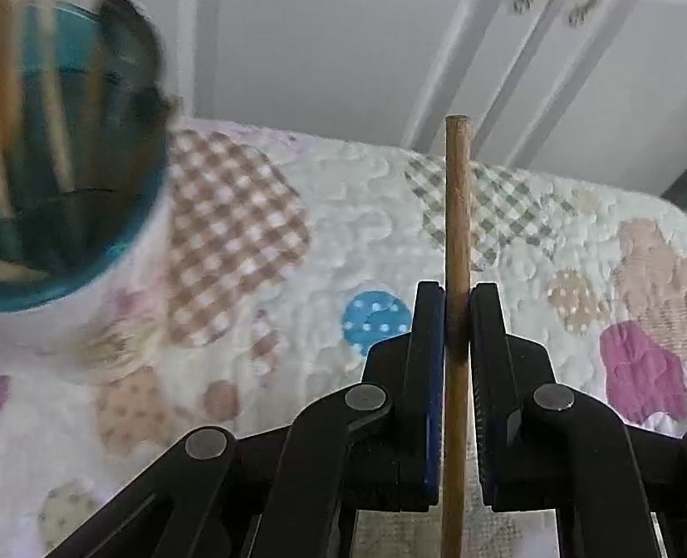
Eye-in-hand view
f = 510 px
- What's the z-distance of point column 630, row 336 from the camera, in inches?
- 12.3 inches
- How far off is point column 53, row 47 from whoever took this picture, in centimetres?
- 18.0 centimetres
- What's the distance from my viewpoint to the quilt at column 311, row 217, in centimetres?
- 31.4 centimetres
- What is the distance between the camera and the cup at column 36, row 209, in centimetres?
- 18.4 centimetres
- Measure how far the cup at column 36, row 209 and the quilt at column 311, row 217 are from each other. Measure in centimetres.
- 17.0 centimetres
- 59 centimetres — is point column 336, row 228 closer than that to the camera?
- Yes
